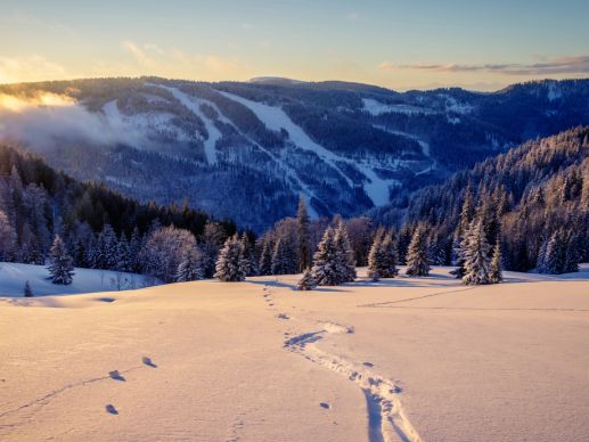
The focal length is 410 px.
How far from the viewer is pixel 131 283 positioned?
6573 centimetres

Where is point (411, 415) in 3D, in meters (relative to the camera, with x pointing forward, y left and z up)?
(8.29, -2.33, -3.89)

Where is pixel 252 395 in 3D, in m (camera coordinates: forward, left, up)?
(8.80, 0.92, -3.81)

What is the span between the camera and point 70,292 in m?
55.6

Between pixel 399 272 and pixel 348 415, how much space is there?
54.1 metres

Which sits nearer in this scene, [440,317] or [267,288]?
[440,317]

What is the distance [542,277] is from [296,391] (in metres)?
56.2

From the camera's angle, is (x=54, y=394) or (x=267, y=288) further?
(x=267, y=288)

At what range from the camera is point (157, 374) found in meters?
9.71

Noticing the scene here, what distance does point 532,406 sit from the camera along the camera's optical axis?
888cm

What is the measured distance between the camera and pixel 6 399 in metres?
7.63

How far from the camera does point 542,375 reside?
10.8 meters

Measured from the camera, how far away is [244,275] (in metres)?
45.1

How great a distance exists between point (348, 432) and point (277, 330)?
8.31 metres

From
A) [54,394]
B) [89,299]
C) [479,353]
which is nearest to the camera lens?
[54,394]

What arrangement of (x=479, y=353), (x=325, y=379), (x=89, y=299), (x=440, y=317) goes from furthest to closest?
(x=89, y=299), (x=440, y=317), (x=479, y=353), (x=325, y=379)

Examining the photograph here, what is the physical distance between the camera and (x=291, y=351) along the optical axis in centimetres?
1264

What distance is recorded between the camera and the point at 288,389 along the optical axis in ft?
30.7

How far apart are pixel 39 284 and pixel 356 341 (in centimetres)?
5515

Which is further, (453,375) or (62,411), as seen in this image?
(453,375)

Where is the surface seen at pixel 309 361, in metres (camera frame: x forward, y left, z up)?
(11.65, -0.41, -4.02)

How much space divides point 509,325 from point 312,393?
11.7 m

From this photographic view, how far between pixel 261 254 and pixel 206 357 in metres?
61.2
